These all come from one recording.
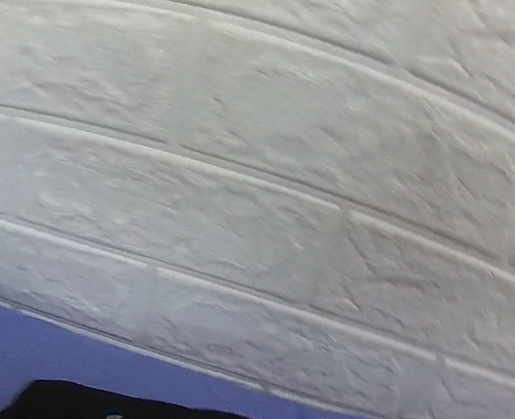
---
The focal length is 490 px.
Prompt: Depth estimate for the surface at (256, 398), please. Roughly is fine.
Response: approx. 27 cm

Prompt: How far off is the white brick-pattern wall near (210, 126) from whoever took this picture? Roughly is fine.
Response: approx. 25 cm

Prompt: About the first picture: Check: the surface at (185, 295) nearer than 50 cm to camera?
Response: yes

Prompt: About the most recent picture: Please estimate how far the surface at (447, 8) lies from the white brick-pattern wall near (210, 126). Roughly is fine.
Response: approx. 13 cm

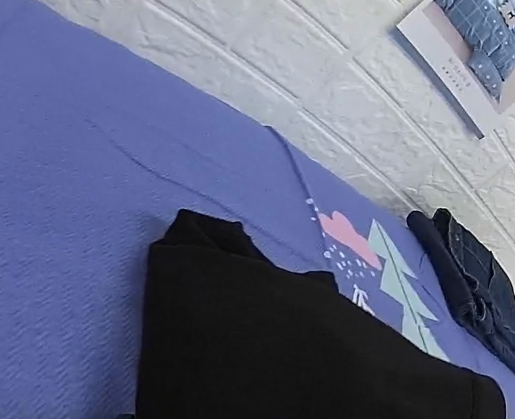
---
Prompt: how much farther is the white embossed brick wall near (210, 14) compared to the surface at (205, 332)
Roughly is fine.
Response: approx. 27 cm

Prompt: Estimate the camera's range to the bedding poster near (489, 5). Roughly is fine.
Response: approx. 46 cm

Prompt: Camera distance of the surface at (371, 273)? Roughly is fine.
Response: approx. 41 cm

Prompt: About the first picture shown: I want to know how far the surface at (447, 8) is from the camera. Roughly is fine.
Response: approx. 20 cm

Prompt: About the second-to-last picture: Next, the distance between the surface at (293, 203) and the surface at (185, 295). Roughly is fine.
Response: approx. 9 cm

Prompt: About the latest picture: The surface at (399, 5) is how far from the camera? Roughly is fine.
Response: approx. 46 cm

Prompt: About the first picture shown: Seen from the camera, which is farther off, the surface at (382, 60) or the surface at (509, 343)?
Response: the surface at (509, 343)

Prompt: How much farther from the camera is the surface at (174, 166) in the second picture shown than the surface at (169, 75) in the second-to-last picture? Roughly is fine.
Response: 5 cm

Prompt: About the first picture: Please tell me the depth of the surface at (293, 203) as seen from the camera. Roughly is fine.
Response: approx. 26 cm

